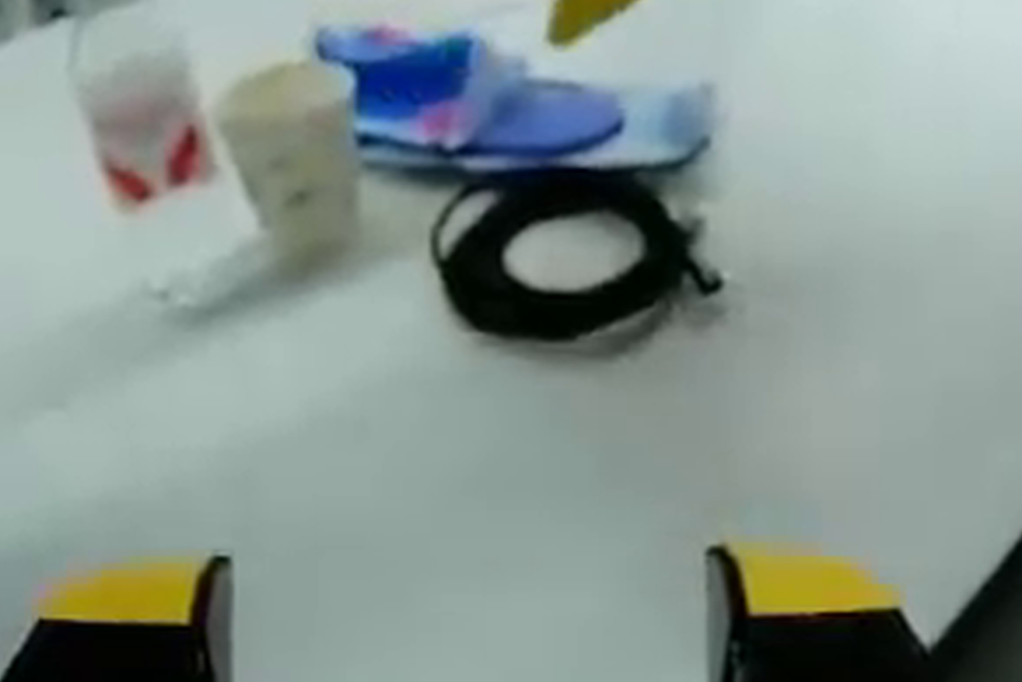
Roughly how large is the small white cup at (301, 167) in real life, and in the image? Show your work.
Actual size ≈ 9.8 cm
Opposite edges: (277, 68), (323, 255)
Size in pixels = √((323 - 277)² + (255 - 68)²) = 193 px
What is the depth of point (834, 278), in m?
0.30
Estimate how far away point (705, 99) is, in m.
0.41
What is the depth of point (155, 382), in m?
0.30
